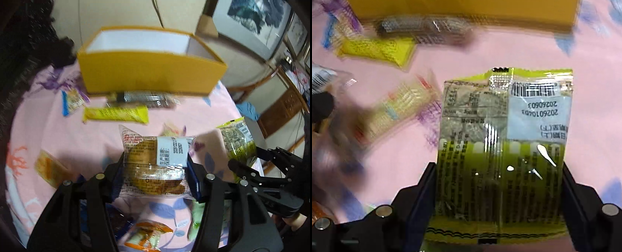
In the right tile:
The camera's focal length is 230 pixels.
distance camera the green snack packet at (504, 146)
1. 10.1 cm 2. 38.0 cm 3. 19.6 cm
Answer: 1. 10.1 cm
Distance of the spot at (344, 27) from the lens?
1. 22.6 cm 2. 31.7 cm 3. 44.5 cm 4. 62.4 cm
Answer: 2. 31.7 cm
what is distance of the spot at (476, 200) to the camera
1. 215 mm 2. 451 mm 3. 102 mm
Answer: 3. 102 mm
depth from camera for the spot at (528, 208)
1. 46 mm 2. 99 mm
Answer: 2. 99 mm
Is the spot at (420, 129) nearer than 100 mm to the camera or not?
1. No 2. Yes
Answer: 1. No
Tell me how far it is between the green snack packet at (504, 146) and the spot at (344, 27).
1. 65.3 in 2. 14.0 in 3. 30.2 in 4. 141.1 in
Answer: 2. 14.0 in
